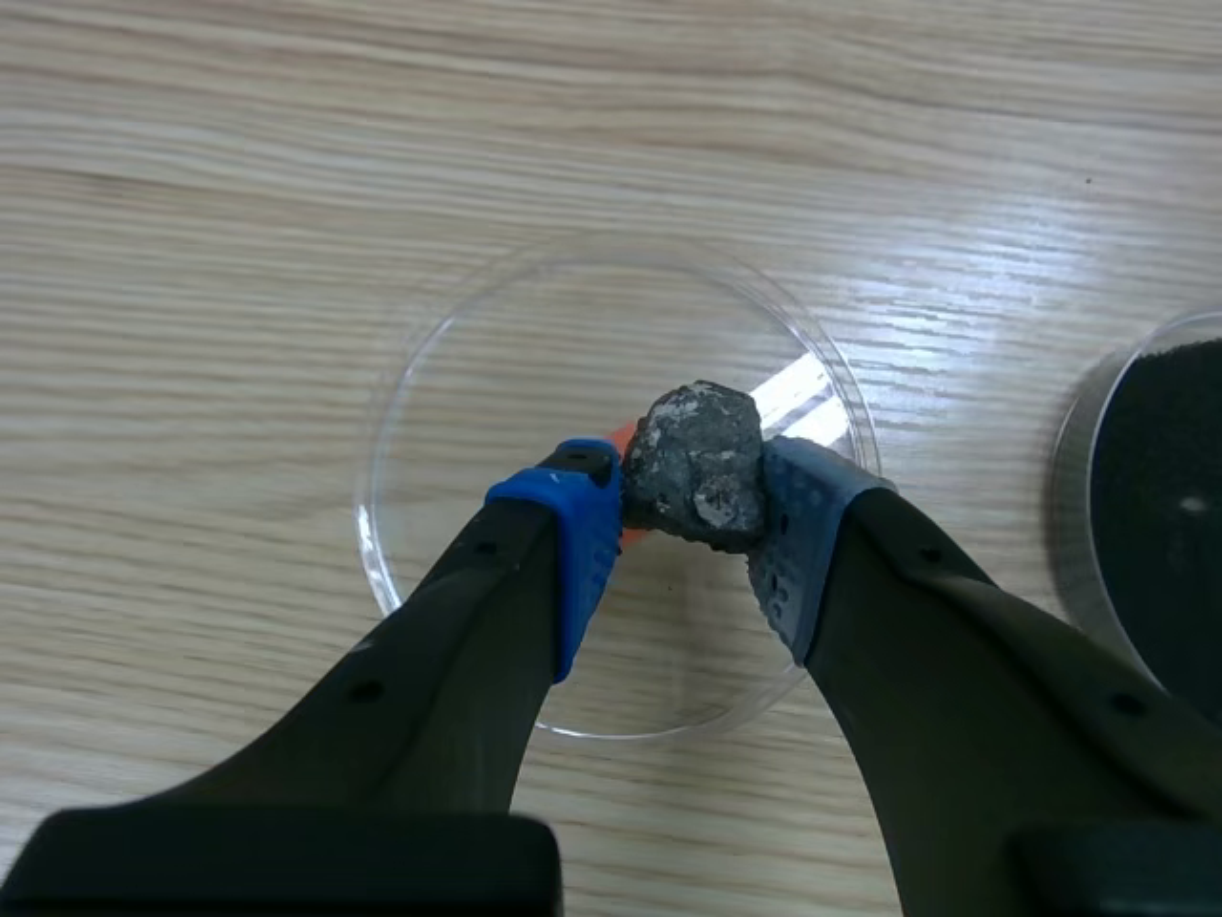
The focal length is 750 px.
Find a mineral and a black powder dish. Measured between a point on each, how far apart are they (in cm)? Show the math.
Mineral: at (697, 465), depth ≈ 13.4 cm
Black powder dish: at (1156, 518), depth ≈ 13.7 cm
Difference in the image plane ≈ 8.5 cm
Depth difference = 13.7 - 13.4 = 0.3 cm
Distance = √(difference in the image plane² + depth difference²) = √(8.5² + 0.3²) = 8.5 cm
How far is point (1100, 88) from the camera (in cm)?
15.8
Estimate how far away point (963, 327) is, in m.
0.15
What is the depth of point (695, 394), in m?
0.14
